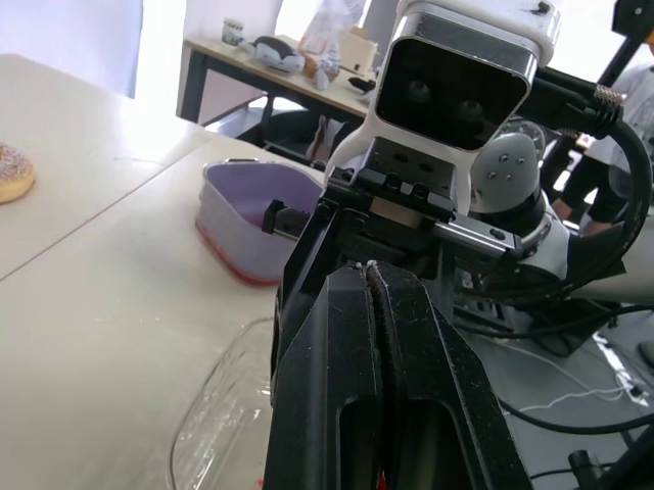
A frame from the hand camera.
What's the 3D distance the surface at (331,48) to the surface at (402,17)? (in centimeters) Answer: 144
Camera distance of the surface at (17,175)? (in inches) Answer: 16
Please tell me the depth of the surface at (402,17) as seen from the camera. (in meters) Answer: 0.11
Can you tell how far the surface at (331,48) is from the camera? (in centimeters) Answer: 141
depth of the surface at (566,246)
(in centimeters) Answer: 28
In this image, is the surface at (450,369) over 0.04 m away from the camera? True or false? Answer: True.
